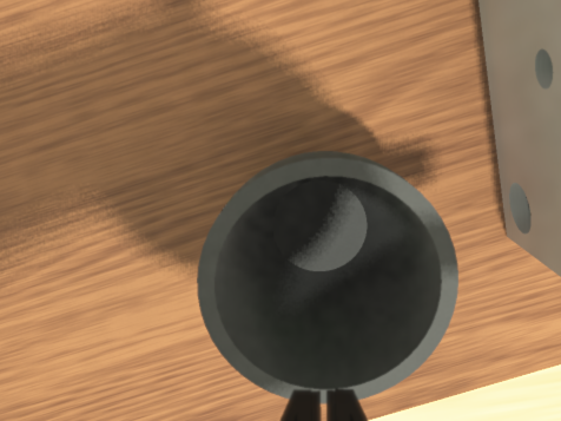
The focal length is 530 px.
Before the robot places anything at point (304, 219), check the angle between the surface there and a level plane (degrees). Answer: 0
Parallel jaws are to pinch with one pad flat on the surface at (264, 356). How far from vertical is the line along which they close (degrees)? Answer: 89
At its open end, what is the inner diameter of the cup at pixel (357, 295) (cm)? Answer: 5.9
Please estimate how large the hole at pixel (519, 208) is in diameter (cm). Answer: 1.8
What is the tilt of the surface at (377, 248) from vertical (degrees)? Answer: 22
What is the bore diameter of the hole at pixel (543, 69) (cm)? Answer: 1.1
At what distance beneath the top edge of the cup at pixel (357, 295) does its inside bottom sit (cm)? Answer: 6.0
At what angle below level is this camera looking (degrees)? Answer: 76
